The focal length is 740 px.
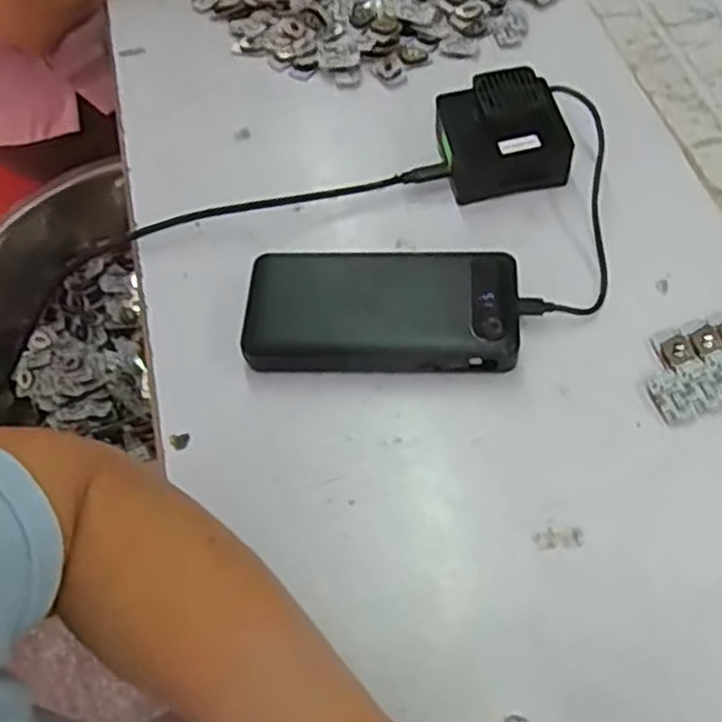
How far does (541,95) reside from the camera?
480 mm

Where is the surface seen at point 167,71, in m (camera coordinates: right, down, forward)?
(-0.146, -0.221, 0.603)

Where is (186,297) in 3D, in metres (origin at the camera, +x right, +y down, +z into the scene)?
(-0.108, -0.038, 0.478)

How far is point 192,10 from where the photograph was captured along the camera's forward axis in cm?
63.3

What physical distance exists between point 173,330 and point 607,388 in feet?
0.858

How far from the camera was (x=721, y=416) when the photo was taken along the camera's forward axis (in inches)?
15.38

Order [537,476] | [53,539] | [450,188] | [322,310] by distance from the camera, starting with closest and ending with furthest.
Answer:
1. [53,539]
2. [537,476]
3. [322,310]
4. [450,188]

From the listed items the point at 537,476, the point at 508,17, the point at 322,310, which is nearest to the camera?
the point at 537,476

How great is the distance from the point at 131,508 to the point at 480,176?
0.304 m

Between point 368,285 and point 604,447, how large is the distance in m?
0.162

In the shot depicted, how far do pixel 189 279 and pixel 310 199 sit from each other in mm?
94

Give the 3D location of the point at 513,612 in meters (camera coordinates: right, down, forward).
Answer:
(0.075, 0.123, 0.350)

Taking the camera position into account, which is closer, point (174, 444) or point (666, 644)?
point (666, 644)

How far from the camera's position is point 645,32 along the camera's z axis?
1.876ft

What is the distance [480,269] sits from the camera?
1.421 ft

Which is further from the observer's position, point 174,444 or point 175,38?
point 175,38

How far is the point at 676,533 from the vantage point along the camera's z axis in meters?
0.360

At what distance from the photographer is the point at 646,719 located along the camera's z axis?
0.318m

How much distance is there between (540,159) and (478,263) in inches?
3.65

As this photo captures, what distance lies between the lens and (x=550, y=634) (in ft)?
1.123

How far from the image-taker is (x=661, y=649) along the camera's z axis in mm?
333

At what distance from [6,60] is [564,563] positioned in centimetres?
74.0
